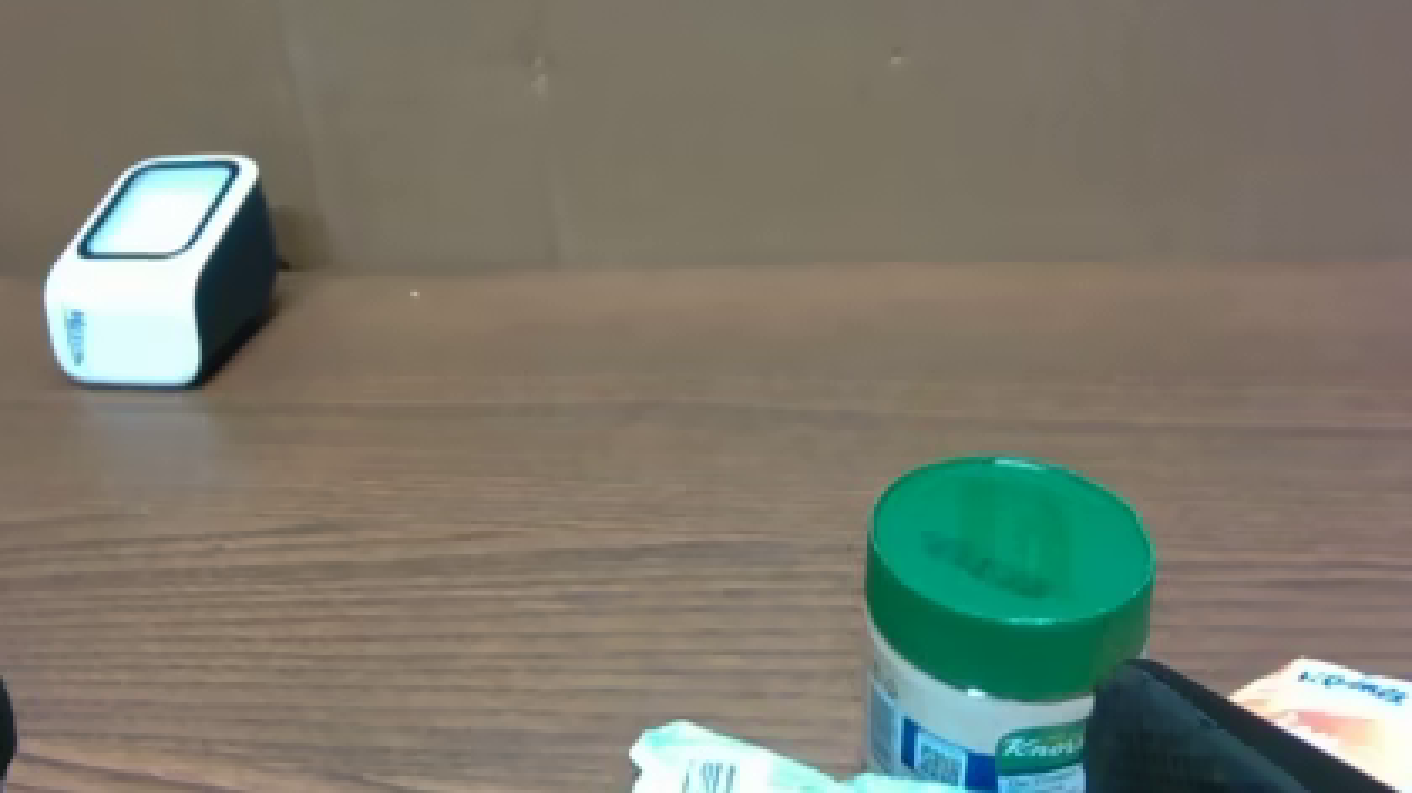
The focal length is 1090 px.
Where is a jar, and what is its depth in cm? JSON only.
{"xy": [1006, 586], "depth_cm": 24.7}
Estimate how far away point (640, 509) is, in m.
0.43
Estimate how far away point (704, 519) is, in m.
0.42
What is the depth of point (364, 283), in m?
0.67
